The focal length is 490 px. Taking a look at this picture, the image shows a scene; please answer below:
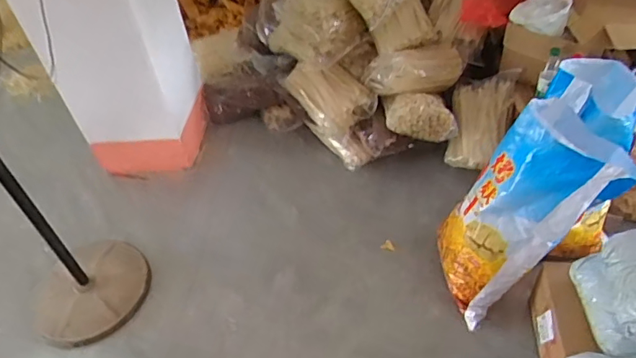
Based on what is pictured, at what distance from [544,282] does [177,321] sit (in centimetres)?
108.1

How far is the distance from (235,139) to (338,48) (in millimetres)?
568

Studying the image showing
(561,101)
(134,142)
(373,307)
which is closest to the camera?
(561,101)

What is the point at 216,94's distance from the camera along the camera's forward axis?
2062 mm

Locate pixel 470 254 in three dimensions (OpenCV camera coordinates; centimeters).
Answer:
(42.2, 20.8, 136.3)

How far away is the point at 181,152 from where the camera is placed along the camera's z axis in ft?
6.522

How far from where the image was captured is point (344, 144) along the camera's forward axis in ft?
6.170

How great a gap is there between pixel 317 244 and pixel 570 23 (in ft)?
3.585

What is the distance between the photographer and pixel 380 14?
181.3cm

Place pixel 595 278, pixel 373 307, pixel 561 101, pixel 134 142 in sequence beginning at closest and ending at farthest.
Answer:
1. pixel 595 278
2. pixel 561 101
3. pixel 373 307
4. pixel 134 142

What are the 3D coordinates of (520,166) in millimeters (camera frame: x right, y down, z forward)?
(494, -29, 1204)

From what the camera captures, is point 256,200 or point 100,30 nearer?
point 100,30

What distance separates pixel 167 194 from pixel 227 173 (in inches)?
9.30

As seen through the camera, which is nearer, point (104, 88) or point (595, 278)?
point (595, 278)

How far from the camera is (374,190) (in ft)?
6.116

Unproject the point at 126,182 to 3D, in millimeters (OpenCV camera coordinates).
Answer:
(-749, 13, 1933)

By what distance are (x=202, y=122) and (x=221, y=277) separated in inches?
28.53

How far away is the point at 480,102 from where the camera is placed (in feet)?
5.944

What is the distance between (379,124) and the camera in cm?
183.1

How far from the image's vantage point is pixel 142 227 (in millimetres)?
1874

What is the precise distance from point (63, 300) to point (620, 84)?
1762mm

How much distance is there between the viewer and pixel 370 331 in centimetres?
143.1

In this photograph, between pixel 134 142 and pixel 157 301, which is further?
pixel 134 142
